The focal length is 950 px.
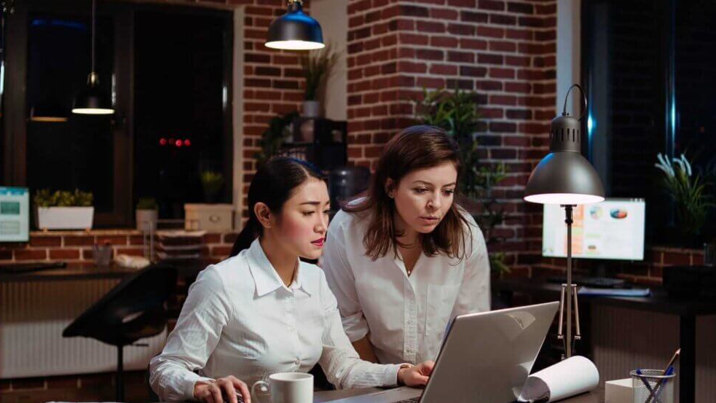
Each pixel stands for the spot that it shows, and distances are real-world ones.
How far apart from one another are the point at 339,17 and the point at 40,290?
2.46 m

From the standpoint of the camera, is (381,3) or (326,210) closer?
(326,210)

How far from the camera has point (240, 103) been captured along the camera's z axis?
6.23 metres

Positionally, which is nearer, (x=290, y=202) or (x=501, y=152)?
(x=290, y=202)

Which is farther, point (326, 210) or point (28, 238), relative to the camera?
point (28, 238)

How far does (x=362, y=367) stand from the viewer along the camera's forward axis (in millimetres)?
2327

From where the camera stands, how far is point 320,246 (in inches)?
89.5

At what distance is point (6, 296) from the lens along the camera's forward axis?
5.54 m

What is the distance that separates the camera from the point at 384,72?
5.12 m

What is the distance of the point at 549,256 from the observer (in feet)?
16.1

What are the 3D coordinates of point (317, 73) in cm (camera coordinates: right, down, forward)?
(-26, -81, 600)

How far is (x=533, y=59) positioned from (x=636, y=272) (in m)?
1.34

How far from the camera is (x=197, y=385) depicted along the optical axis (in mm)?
2004

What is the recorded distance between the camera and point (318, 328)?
2.37 meters

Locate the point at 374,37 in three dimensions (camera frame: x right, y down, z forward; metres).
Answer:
(0.09, -0.90, 5.19)

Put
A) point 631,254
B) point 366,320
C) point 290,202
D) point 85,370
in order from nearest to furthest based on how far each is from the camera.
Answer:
point 290,202
point 366,320
point 631,254
point 85,370

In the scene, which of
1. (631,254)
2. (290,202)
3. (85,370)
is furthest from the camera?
(85,370)

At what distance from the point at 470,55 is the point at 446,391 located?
11.9 ft

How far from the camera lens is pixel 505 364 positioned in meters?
1.97

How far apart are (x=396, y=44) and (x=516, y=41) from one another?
31.5 inches

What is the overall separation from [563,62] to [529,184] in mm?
3323

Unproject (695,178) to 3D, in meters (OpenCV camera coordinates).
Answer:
(1.75, -0.12, 4.91)

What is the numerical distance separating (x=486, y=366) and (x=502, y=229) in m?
3.49
